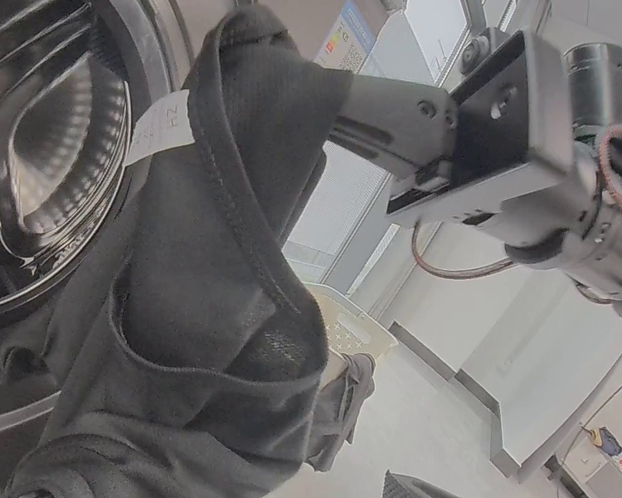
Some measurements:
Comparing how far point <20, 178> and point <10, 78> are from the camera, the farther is point <20, 178>.
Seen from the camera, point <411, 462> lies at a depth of 101cm.
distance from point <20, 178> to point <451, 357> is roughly 251cm
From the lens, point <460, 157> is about 13cm away.
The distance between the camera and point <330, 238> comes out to 194cm.
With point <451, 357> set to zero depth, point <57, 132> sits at -186cm.
